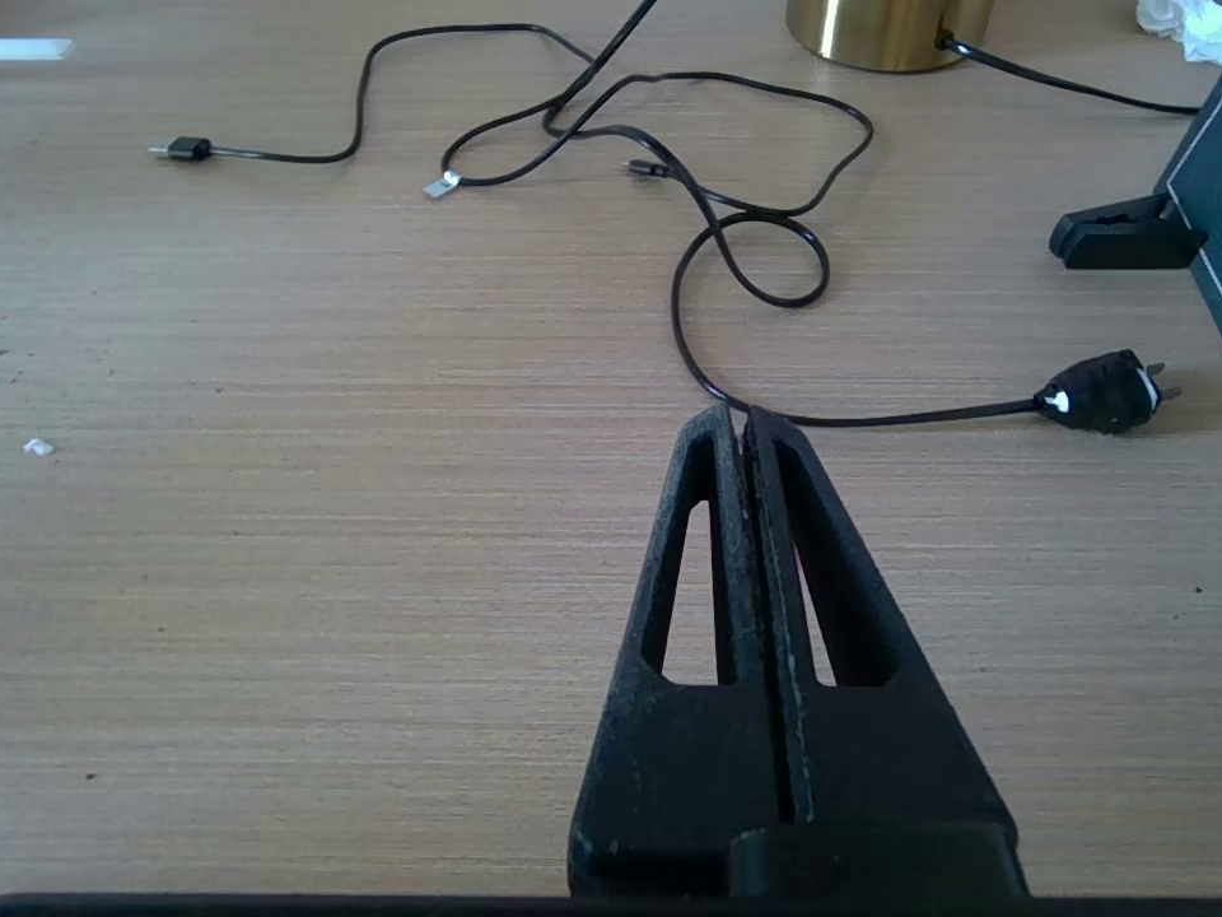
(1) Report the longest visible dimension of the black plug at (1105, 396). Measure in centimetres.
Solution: approximately 4.9cm
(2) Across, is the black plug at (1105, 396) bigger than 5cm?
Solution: no
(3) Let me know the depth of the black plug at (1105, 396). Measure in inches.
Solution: approximately 13.1in
